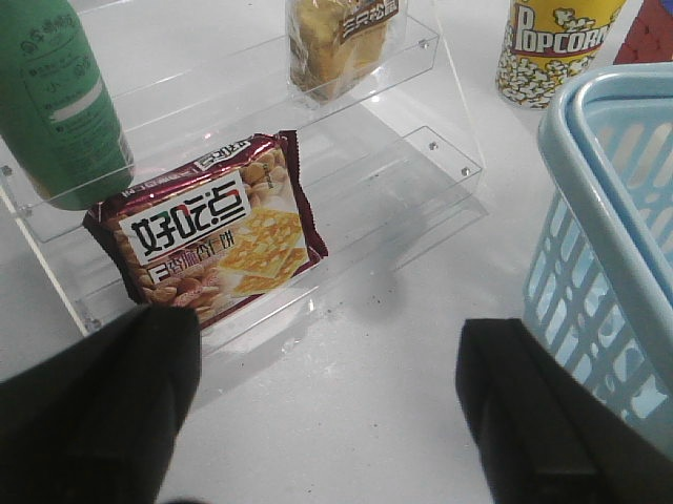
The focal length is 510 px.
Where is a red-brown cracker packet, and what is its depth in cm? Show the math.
Position in the image: (210, 236)
Edges: (122, 277), (305, 197)
Apparent size = sqrt((305 - 122)**2 + (277 - 197)**2) = 200 px
True size ~ 13.8 cm
Distance = focal length * true size / apparent size = 510 * 13.8 / 200 = 35.2 cm
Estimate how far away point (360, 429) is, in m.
0.35
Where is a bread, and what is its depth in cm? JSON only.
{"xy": [339, 39], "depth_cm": 37.5}
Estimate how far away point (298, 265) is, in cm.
40.9
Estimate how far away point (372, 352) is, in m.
0.39
